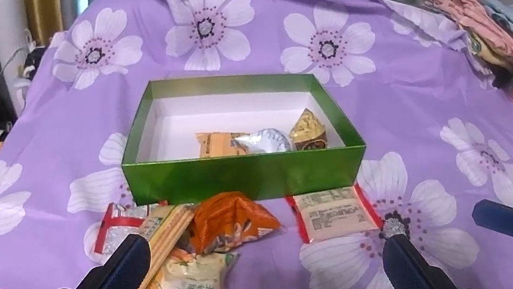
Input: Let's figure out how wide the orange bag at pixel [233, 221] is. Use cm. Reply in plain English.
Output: 7.6 cm
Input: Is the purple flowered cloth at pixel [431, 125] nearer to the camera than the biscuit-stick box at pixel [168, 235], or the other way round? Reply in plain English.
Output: Should be the biscuit-stick box.
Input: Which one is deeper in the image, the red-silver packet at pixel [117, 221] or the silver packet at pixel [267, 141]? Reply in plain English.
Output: That's the silver packet.
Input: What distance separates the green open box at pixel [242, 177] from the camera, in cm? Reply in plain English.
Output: Roughly 29.9 cm from the viewpoint.
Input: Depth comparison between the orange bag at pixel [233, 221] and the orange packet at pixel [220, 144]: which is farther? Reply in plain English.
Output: The orange packet, it's more distant.
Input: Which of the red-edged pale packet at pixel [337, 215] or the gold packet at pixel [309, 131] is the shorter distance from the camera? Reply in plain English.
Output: That's the red-edged pale packet.
